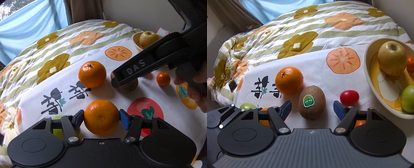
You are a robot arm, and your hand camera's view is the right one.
depth at the red tomato near (349, 97): 6.1 in
camera depth of the bowl near (367, 72): 6.0 in
distance camera to the kiwi near (311, 102): 6.0 in
depth to the spot at (367, 102): 6.2 in
the spot at (284, 11) camera distance: 44.7 in
3D dist the red tomato near (349, 97) to the kiwi near (311, 102): 2.5 in
the spot at (374, 50) z-depth: 7.4 in
